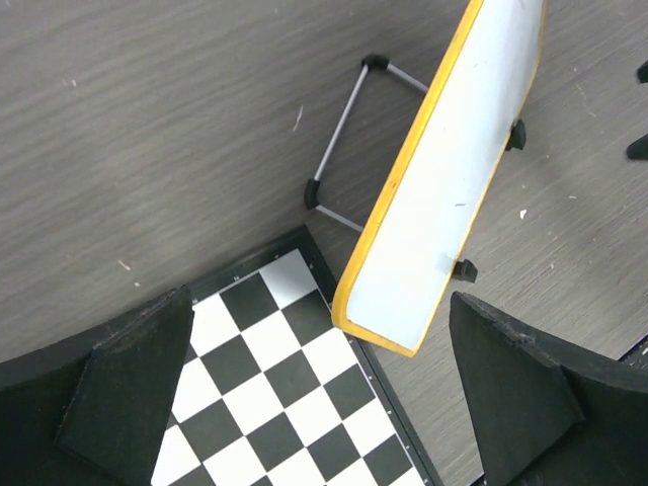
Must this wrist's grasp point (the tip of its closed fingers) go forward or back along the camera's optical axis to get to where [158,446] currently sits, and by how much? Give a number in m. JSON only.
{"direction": "back", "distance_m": 0.031}

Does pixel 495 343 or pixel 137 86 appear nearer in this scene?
pixel 495 343

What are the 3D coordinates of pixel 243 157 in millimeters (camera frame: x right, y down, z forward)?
(-67, -71, 366)

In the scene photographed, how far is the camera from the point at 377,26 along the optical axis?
15.85 inches

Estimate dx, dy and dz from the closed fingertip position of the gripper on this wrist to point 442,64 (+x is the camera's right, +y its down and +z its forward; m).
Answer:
(0.059, -0.106, 0.063)

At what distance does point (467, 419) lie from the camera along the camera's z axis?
16.13 inches

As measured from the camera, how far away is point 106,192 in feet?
1.11

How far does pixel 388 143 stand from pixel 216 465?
11.96 inches

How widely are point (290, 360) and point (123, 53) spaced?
277mm

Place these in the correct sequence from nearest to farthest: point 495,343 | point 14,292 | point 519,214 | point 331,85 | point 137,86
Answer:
point 495,343 → point 14,292 → point 137,86 → point 331,85 → point 519,214

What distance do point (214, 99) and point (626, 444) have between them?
1.183 ft

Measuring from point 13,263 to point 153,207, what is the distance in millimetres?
106

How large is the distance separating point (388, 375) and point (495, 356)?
0.30 metres

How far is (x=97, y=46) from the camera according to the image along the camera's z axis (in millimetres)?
341

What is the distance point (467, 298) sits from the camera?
0.14 meters

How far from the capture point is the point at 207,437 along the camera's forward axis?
1.079 feet

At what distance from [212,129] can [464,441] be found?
0.36 meters

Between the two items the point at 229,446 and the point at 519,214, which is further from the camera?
the point at 519,214

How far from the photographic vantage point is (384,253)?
217 millimetres

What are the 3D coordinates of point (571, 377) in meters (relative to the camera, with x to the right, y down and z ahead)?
(0.043, 0.024, 0.076)

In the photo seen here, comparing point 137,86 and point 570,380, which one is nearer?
point 570,380

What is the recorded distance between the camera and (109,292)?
1.100 feet

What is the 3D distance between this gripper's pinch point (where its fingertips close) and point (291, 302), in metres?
0.20

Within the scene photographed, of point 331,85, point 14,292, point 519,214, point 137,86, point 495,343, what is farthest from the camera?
point 519,214

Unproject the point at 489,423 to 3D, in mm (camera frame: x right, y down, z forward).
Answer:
(43, 47, 112)

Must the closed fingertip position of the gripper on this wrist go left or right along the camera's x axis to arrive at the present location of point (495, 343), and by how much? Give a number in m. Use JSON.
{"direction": "right", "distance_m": 0.044}

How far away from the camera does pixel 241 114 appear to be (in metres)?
0.37
